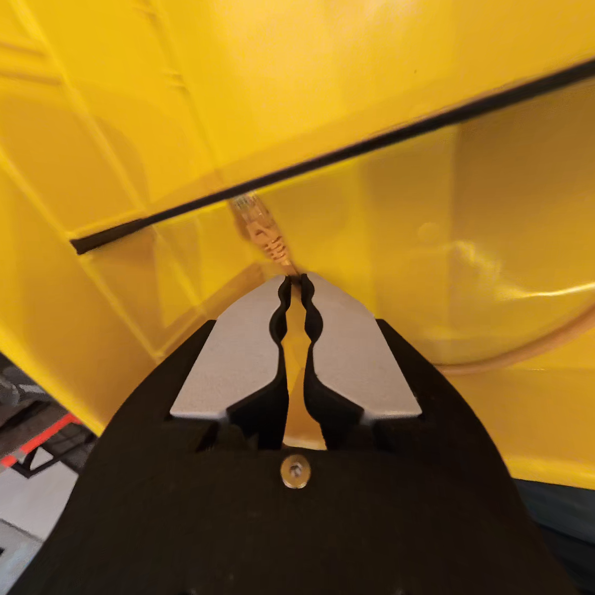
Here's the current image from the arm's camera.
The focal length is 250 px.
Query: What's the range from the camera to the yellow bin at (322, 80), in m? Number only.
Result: 0.096
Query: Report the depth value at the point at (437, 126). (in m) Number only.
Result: 0.096
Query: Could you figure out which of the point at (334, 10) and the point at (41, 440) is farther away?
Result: point at (41, 440)
